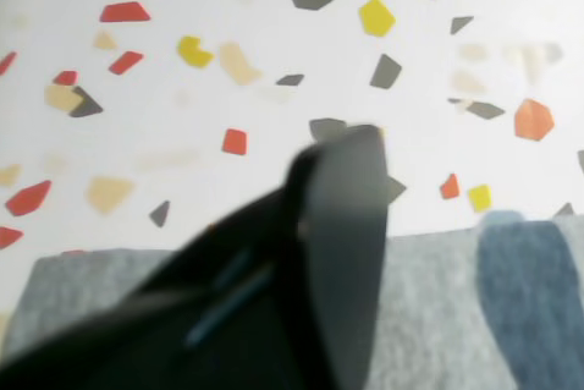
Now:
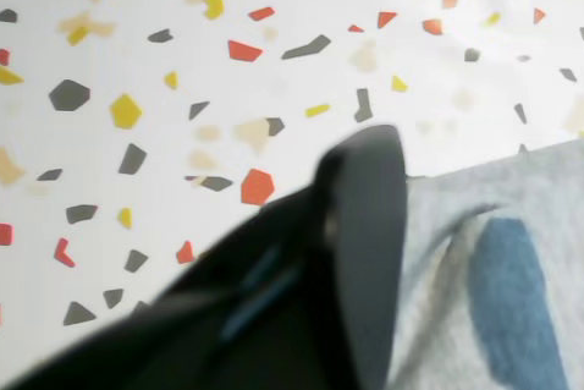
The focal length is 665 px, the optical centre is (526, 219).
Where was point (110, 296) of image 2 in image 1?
hidden
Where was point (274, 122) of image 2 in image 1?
[551, 48]
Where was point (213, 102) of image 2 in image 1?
[478, 17]
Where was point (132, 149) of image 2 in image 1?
[385, 61]
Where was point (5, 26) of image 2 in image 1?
out of view
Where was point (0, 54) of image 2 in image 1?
out of view
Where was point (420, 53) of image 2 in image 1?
out of view
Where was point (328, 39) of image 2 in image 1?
out of view
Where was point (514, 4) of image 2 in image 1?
out of view
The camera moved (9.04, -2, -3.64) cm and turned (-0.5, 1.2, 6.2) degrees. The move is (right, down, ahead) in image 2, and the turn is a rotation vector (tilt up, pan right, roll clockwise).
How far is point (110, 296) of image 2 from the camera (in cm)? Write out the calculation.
In image 1: hidden, so can't triangulate
Estimated depth ≈ 22.3 cm
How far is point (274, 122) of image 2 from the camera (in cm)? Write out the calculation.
In image 1: (551, 48)
Lens distortion: small
Without the rotation = (551, 48) rotated by (0.5, -1.2, -6.2) degrees = (518, 41)
Shift in x = 518 − 274 = 244 px
Pixels from centre = 518 − 526 = -8 px
Depth = (focal length × move right − pixels from centre × move ahead) / shift = (665 × 9.04 − (-8) × (-3.64)) / 244 = (6011.6 − 29.12) / 244 = 5982.48 / 244 = 24.5 cm
